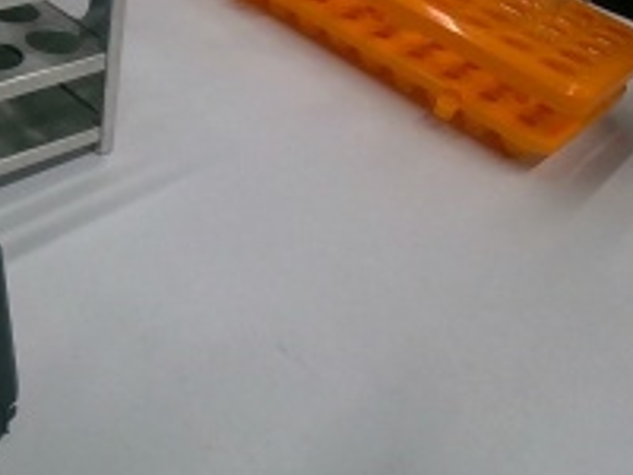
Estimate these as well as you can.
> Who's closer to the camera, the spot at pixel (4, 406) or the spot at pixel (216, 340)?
the spot at pixel (4, 406)
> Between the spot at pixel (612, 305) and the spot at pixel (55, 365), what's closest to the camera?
the spot at pixel (55, 365)
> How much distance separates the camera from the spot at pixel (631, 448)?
22.2 centimeters
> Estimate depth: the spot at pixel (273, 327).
21.8 centimeters
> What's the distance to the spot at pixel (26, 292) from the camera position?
20.1 centimeters
